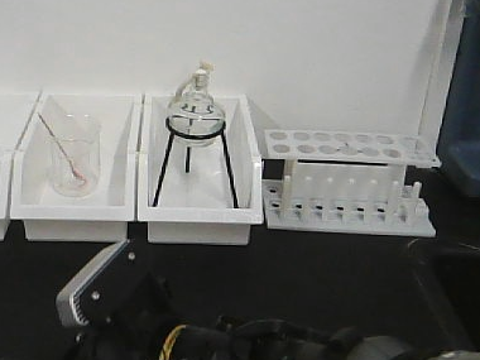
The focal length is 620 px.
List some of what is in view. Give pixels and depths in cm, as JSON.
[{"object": "black wire tripod stand", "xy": [221, 134], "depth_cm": 95.3}, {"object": "red stirring rod", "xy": [80, 176], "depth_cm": 92.1}, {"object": "small glass beaker in bin", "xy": [77, 138], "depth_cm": 96.5}, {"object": "white test tube rack", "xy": [340, 181], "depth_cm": 86.5}]
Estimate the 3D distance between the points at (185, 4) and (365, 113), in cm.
32.8
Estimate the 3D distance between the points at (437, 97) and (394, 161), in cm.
16.6
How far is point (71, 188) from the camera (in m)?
0.908
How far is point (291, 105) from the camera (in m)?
0.943
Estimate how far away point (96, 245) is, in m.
0.802
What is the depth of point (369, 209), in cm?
83.6
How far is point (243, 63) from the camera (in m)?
0.922
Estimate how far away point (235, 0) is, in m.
0.882
